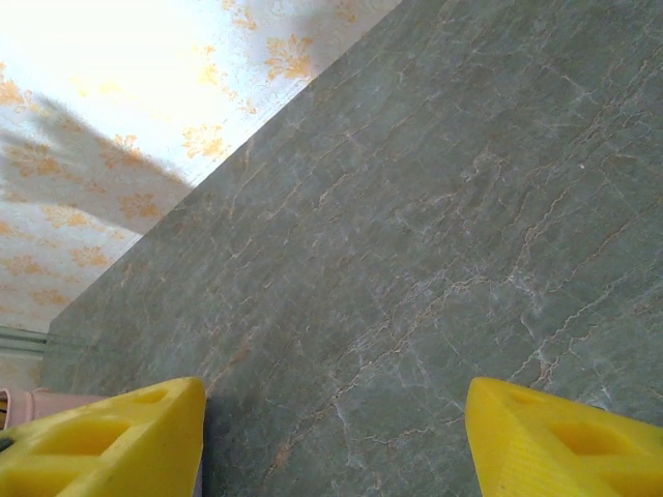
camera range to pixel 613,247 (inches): 8.1
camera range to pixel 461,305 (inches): 9.8
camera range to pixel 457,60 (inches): 12.4
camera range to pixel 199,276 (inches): 17.7
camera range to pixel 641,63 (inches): 9.0
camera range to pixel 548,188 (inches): 9.4
